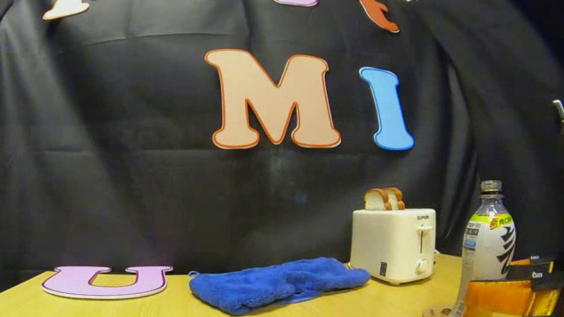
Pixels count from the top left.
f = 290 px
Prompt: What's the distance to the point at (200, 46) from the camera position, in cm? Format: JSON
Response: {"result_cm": 78.6}

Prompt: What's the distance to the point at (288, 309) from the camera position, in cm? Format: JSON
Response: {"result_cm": 40.4}

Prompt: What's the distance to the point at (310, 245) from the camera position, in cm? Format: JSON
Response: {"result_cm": 77.6}

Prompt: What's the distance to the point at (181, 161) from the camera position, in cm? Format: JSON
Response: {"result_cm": 70.7}

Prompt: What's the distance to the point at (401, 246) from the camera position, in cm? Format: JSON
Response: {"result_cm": 54.9}

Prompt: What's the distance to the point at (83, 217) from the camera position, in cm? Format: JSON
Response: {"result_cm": 58.5}

